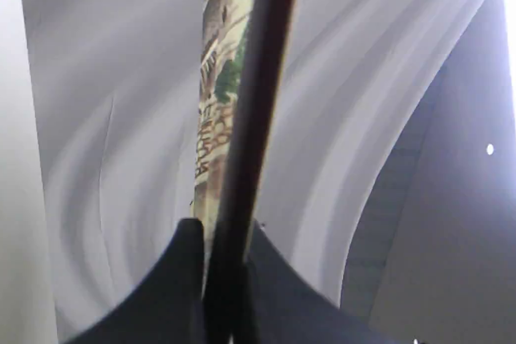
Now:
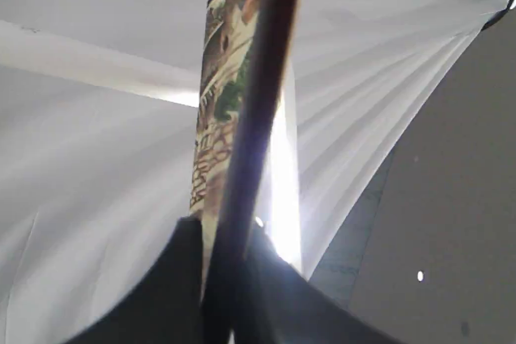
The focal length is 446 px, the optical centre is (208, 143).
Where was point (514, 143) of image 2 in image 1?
out of view
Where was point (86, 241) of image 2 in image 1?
[164, 125]
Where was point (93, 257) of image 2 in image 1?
[173, 140]
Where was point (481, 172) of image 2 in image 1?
out of view
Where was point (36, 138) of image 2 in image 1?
[101, 20]
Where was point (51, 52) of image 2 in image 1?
out of view
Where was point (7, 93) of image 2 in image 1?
out of view
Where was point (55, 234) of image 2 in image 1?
[134, 120]
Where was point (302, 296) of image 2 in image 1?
on the gripper
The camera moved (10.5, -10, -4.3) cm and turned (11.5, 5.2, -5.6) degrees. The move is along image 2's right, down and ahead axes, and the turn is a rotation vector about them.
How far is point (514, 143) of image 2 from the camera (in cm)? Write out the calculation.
In image 1: out of view, so can't triangulate
Depth ≈ 278.0 cm
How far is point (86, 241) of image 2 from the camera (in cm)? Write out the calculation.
In image 1: (164, 125)
Lens distortion: small
With the camera's turn undone = (164, 125) rotated by (-11.5, -5.2, 5.6) degrees = (119, 209)
Shift in x = 119 − 86 = 33 px
Pixels from centre = 119 − 208 = -89 px
Depth = (focal length × move right − pixels from centre × move ahead) ÷ shift = (446 × 10.5 − (-89) × (-4.3)) ÷ 33 = (4683 − 382.7) ÷ 33 = 4300.3 ÷ 33 = 130.3 cm
